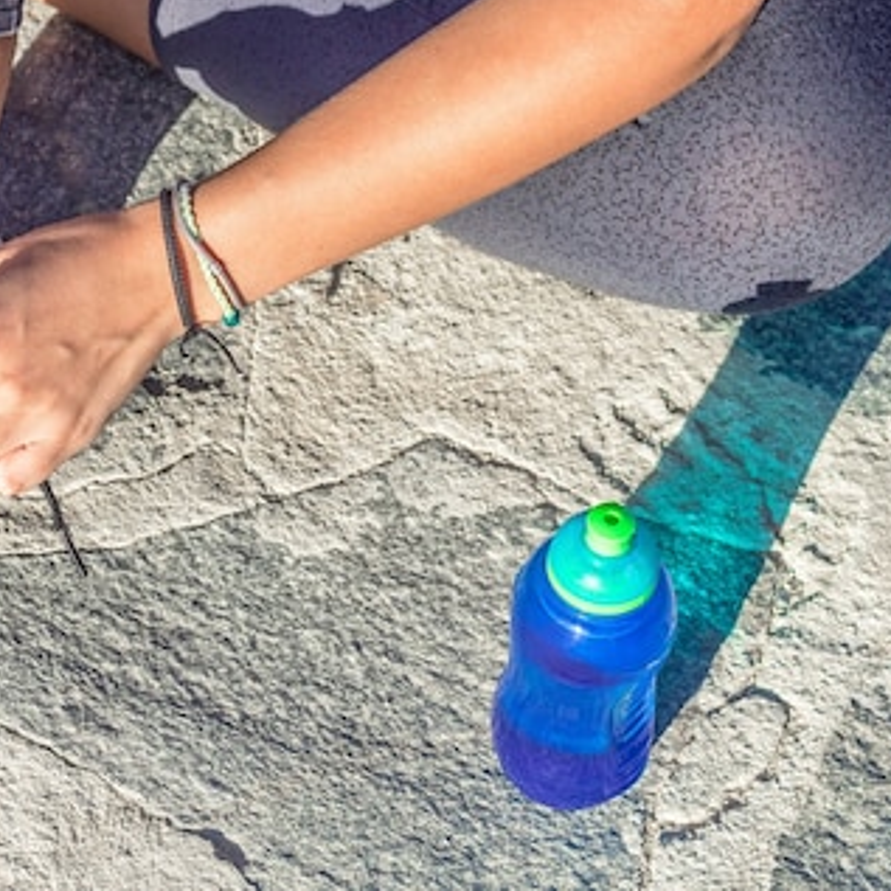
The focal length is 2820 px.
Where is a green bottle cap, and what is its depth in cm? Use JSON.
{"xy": [602, 560], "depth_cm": 111.4}
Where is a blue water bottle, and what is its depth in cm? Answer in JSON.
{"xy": [583, 661], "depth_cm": 114.9}
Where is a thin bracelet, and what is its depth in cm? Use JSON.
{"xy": [209, 259], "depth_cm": 115.9}
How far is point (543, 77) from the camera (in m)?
1.11
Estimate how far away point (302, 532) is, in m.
1.32
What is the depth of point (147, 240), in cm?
115.9
